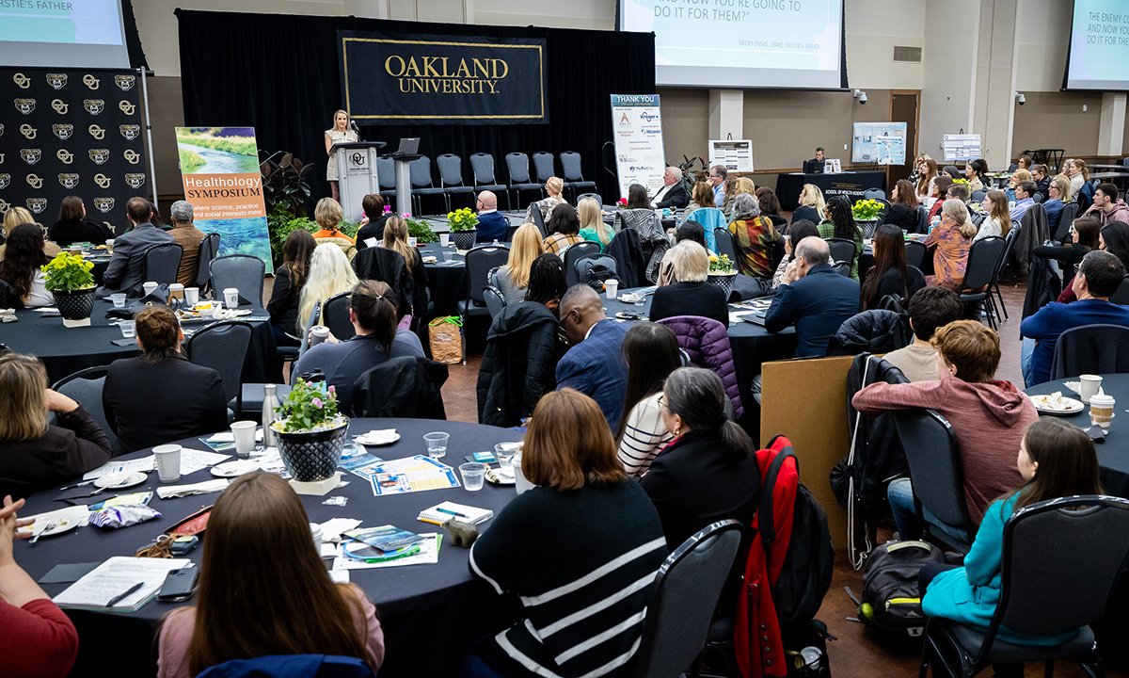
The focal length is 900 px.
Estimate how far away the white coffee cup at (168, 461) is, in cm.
291.0
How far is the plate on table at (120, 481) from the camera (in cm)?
290.6
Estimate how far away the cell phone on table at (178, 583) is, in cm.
219.1
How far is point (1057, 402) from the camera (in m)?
3.613
